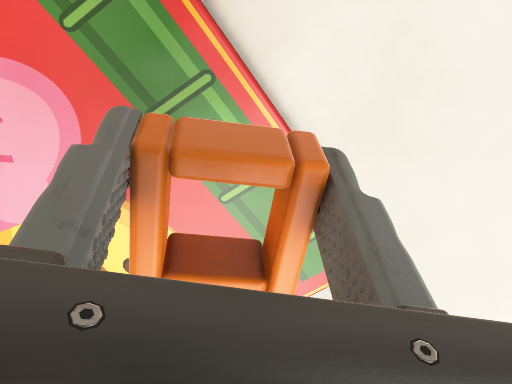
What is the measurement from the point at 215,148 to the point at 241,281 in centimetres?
5.2

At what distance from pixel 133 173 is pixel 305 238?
0.194 feet

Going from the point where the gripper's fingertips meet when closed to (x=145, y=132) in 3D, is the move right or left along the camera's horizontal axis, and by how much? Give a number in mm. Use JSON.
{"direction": "left", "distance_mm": 23}

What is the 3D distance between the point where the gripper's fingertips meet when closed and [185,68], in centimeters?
7.0

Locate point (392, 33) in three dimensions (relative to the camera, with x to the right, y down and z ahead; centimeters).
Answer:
(6.6, -7.6, 20.6)

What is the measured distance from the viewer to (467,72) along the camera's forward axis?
219 millimetres

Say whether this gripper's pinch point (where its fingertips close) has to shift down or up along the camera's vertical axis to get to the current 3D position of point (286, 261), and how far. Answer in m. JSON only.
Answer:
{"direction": "down", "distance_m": 0.038}

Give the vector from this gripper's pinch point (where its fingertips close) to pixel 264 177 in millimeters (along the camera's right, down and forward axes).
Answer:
(12, 10, -23)

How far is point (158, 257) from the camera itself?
0.470ft

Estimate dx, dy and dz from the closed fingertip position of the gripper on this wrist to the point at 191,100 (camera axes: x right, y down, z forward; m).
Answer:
(-0.022, -0.031, 0.058)

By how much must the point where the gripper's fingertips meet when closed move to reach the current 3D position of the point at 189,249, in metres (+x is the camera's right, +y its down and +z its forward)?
(-0.015, 0.036, 0.008)

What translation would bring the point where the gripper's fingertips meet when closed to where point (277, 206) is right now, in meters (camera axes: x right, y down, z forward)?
(0.017, 0.019, -0.001)

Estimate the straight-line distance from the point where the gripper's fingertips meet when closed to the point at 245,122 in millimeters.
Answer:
70

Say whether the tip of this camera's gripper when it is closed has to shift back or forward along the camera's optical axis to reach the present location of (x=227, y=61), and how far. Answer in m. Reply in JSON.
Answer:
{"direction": "forward", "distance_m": 0.049}

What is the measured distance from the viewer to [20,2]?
18.0 cm

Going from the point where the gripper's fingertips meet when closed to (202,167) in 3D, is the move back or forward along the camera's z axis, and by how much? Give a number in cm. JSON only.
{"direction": "back", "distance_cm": 2.7}

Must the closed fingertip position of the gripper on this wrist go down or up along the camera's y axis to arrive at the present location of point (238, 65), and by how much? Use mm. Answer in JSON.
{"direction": "up", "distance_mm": 46}

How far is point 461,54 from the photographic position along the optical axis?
0.214 metres

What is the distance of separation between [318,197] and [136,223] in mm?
58

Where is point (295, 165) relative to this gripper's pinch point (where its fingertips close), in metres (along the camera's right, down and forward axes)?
(0.022, 0.006, -0.022)
